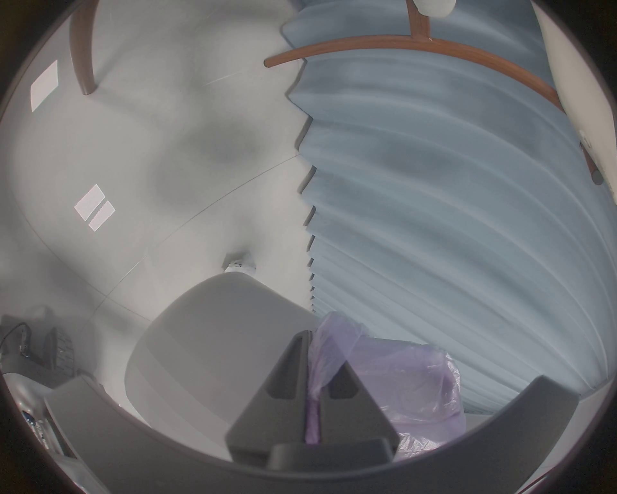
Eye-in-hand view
Q: Distance of the point at column 351, row 119 from the lens (centimetres)? Return JSON.
A: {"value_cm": 40.3}
Q: Depth comparison between the point at column 184, row 136 and the point at column 392, row 187: which is farther? Return JSON.
A: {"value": "point at column 392, row 187"}
Q: What's the extra depth of the point at column 308, row 283 beyond the point at column 321, row 126 (centimetres)? Return JSON.
A: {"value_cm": 82.2}
